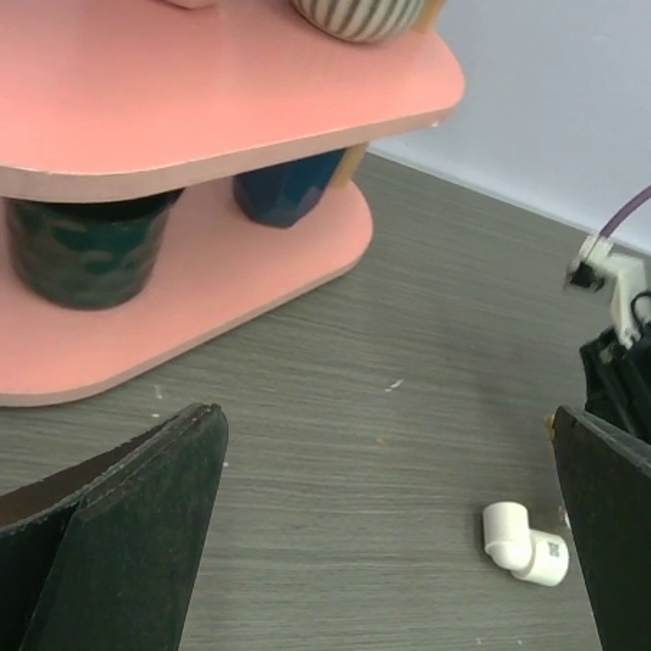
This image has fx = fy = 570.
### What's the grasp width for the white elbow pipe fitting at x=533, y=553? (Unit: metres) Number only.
0.036

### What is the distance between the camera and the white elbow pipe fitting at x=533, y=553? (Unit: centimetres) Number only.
40.3

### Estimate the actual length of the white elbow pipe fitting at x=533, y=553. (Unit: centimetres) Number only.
7.3

